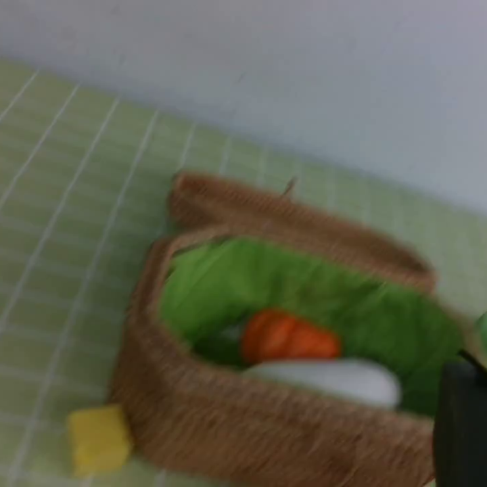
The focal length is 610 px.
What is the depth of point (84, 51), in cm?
74.2
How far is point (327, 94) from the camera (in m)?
0.753
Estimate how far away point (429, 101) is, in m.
0.743
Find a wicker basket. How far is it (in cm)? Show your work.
Position in the image: (209, 200)
Endpoints: (173, 186), (411, 251)
Apparent size = sqrt((411 - 173)^2 + (251 - 186)^2) = 247 px
True size: about 25.6 cm
Distance = focal length * true size / apparent size = 610 * 25.6 / 247 = 63.2 cm
